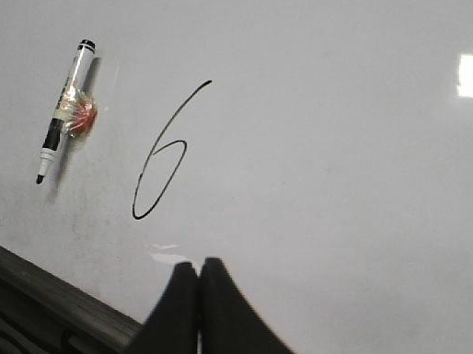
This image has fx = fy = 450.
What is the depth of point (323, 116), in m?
0.281
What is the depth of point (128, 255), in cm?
33.4
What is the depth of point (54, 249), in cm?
38.3
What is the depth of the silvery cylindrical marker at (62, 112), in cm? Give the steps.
True span ~ 13.8 cm
Opposite edges: (37, 183), (89, 41)
Span in the image = sqrt((89 - 37)**2 + (183 - 41)**2) = 151 px
Distance = focal length * true span / span in the image = 450 * 13.8 / 151 = 41.1 cm
